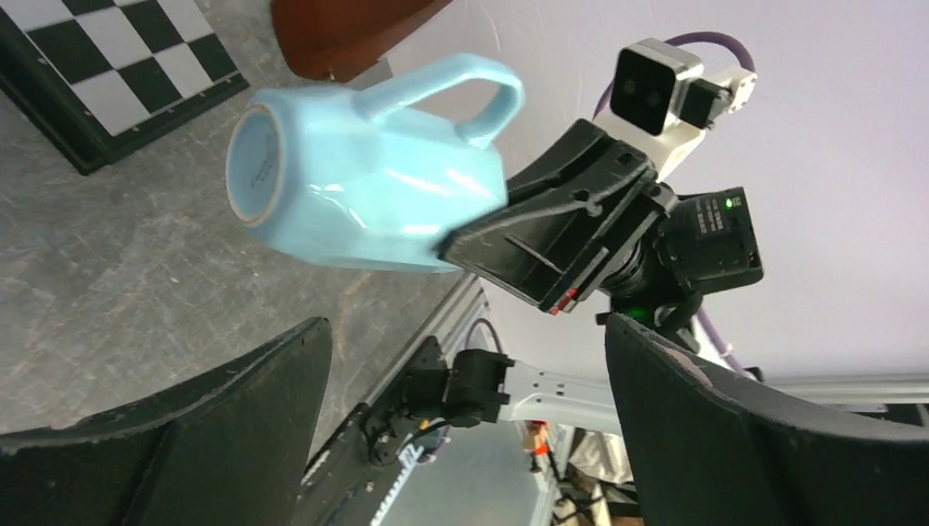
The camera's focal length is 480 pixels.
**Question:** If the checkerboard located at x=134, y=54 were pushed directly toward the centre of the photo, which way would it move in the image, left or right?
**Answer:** right

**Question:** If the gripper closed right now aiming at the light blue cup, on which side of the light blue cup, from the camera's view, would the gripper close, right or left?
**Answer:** right

